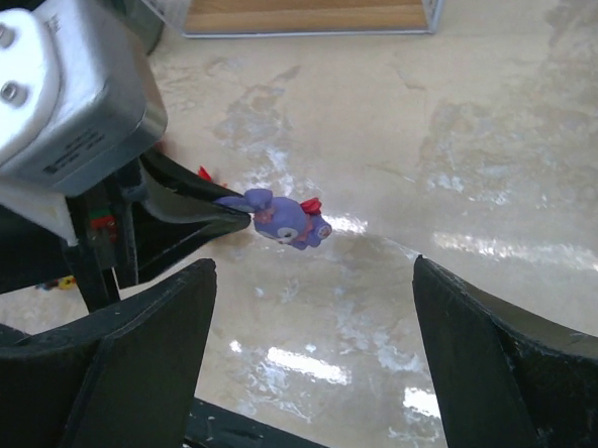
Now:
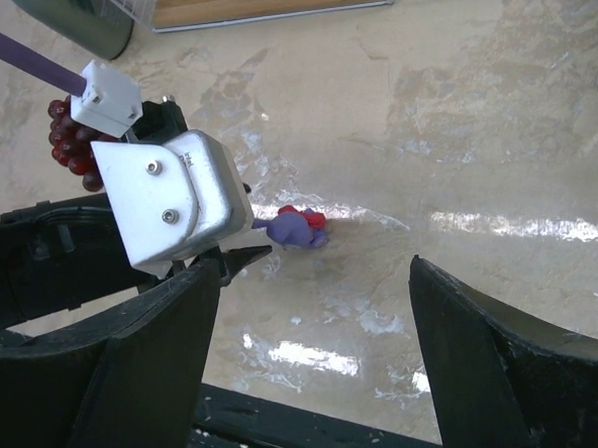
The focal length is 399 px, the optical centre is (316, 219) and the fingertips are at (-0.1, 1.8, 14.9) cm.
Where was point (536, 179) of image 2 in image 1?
[572, 228]
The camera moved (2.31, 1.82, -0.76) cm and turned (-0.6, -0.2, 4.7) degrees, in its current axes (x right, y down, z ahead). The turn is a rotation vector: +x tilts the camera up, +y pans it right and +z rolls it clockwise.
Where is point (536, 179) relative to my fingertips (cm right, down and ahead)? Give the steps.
Match in image 1: (572, 228)
Lens distortion: small
Corrected for the turn = (572, 228) rotated by (0.6, 0.2, -4.7) degrees = (574, 203)
Disparity in x = 574 - 536 = 38 px
Pixels from centre = 574 - 316 = 258 px
Depth = (focal length · move right - pixels from centre · move ahead) / disparity = (399 · 2.31 - 258 · (-0.76)) / 38 = (921.69 - (-196.08)) / 38 = 1117.77 / 38 = 29.4 cm
Right of the camera ≈ 16.4 cm
Down from the camera ≈ -3.0 cm
From the fingertips = (right, down, depth) - fingertips = (16.4, -3.0, 29.4) - (-0.1, 1.8, 14.9) = (16.5, -4.8, 14.5) cm
Is that point where the fingertips would close? no
